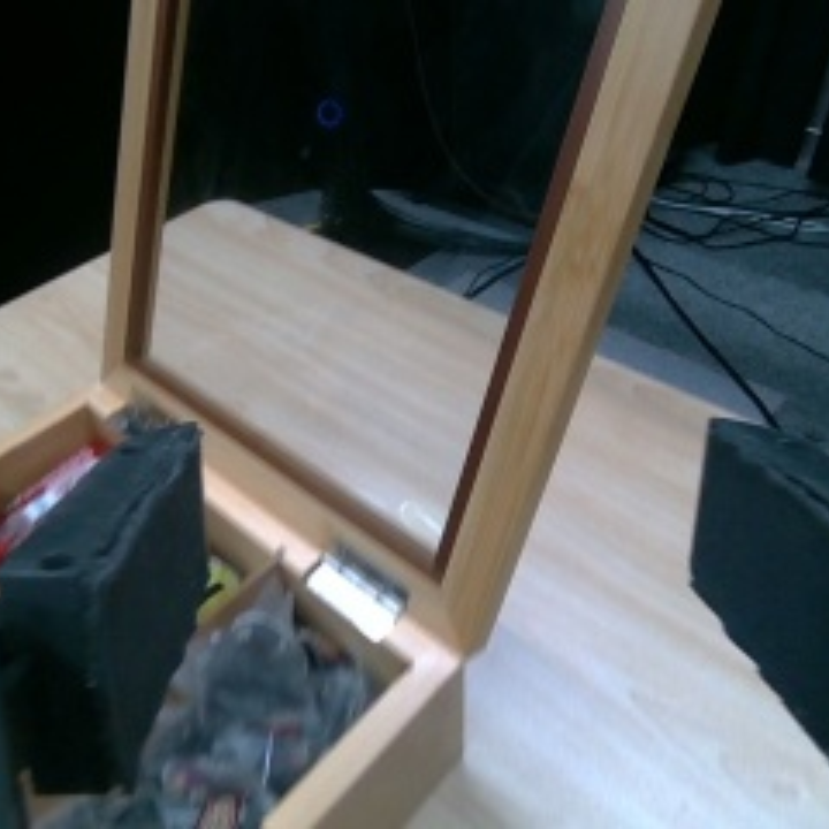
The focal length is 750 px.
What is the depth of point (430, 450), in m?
0.276
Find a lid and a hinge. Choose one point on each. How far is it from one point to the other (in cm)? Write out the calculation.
Lid: at (395, 392), depth: about 29.5 cm
Hinge: at (347, 582), depth: about 27.1 cm
Offset in the image plane: about 7.1 cm
Depth offset = 29.5 - 27.1 = 2.4 cm
Straight-line distance = sqrt(offset in the image plane^2 + depth offset^2) = sqrt(7.1^2 + 2.4^2) = 7.5 cm
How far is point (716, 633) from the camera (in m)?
0.326
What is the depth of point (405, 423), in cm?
28.6
